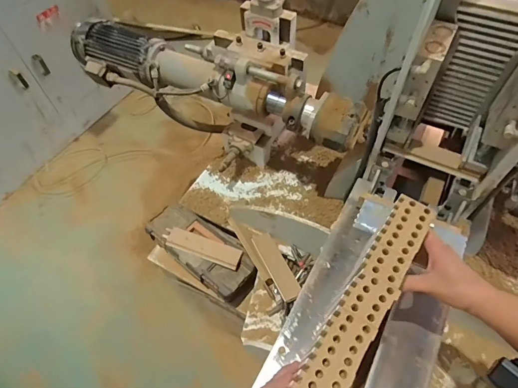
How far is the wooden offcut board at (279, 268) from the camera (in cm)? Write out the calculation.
Edges: (257, 233), (294, 300)
Real size ≈ 16.9 cm
Size in pixels = √((294 − 257)² + (300 − 233)²) = 77 px
Focal length ≈ 350 px
Depth = focal length × real size ÷ size in pixels = 350 × 16.9 ÷ 77 = 76.8 cm
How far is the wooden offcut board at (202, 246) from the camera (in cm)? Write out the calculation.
Edges: (163, 234), (238, 263)
Real size ≈ 18.3 cm
Size in pixels = √((238 − 163)² + (263 − 234)²) = 80 px
Depth = focal length × real size ÷ size in pixels = 350 × 18.3 ÷ 80 = 80.1 cm
